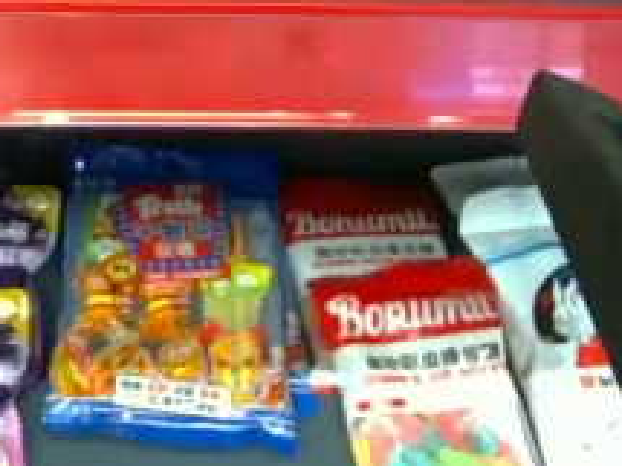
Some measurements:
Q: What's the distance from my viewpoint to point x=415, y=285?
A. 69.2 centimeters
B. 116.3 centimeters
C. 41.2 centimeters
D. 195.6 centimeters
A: A
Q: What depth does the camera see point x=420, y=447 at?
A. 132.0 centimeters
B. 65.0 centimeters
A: B
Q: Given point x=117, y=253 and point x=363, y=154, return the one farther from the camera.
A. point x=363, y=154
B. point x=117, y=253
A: A
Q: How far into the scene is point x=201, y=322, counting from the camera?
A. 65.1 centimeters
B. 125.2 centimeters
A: A
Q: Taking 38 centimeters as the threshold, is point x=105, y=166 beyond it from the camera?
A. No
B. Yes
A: B
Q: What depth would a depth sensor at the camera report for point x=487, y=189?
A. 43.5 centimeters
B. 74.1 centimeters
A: B
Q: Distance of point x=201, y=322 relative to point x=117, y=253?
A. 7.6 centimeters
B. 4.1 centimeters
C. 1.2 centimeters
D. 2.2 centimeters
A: A
